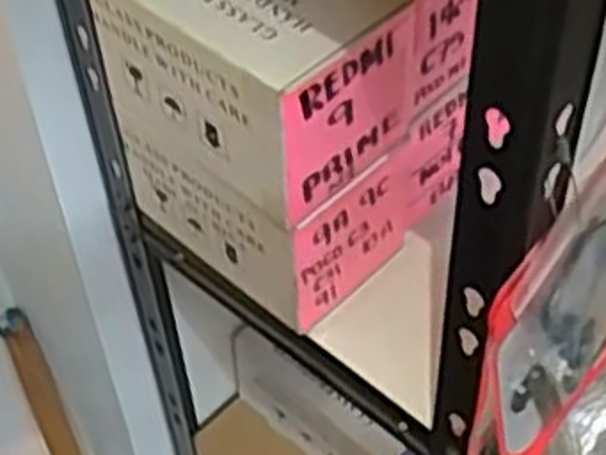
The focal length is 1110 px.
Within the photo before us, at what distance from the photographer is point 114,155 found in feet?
2.210

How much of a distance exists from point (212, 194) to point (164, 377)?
292 millimetres

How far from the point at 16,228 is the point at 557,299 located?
54.2cm

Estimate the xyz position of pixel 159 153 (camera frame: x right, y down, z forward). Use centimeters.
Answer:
(-8.2, -4.2, 62.5)

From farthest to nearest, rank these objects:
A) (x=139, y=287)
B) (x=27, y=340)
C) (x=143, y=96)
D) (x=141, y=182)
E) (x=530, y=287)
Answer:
(x=27, y=340), (x=139, y=287), (x=141, y=182), (x=143, y=96), (x=530, y=287)

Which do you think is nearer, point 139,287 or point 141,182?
point 141,182

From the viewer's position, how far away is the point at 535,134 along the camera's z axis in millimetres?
401

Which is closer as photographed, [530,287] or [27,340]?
[530,287]

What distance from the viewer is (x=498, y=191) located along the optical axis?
0.427m

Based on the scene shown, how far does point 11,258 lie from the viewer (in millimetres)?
901

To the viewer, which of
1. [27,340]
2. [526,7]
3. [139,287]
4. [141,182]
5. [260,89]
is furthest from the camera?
[27,340]

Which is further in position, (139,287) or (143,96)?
(139,287)

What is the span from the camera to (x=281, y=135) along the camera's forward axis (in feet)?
1.665

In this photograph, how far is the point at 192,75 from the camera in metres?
0.543

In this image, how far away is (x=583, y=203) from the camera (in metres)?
0.442

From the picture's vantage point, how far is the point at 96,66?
0.618 metres

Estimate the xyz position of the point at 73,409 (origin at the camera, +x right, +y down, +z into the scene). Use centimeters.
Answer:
(-20.3, 16.2, 97.9)

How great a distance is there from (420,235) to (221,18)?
216 millimetres

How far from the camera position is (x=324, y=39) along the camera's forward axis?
51.4 centimetres

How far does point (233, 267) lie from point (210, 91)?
0.134m

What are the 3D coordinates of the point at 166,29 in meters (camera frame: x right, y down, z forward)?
(-0.067, -0.096, 0.535)

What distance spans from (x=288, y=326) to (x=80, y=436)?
42.5 cm

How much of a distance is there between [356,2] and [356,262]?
0.164 metres
